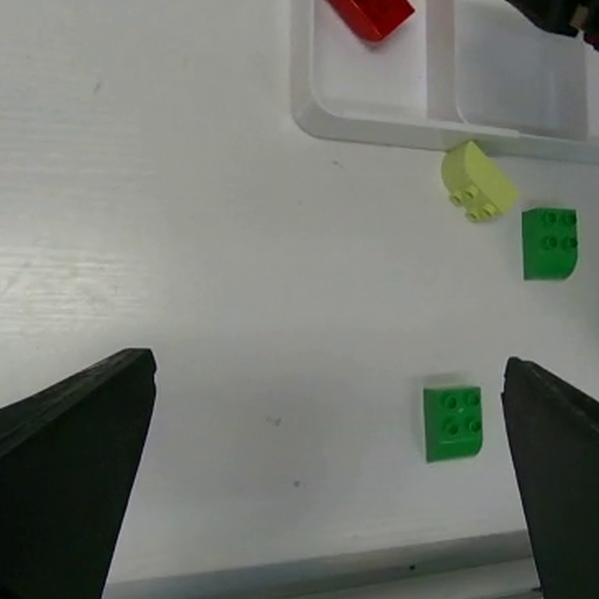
Operator: Would a 60 centimeters advance of the TCP along its approach vector fall short of the white tray at (466, 73)?
Robot: no
Operator: Would you say the white tray at (466, 73) is left or right of the gripper?
Robot: right
